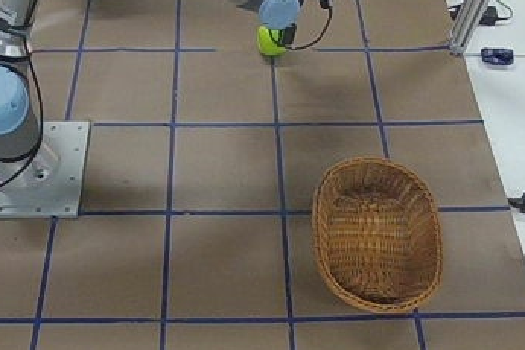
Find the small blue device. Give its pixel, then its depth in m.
(492, 55), 1.490 m
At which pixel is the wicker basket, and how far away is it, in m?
(378, 233), 1.128 m
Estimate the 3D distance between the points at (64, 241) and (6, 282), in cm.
13.7
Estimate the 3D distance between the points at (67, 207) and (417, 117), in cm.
81.4
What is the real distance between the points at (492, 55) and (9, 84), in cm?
121.4
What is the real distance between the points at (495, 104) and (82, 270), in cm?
109.4
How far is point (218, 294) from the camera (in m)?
1.087
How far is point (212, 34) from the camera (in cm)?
144.9
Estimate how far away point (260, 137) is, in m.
1.281
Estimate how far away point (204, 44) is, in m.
1.431
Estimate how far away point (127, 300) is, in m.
1.082
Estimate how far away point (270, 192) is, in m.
1.202
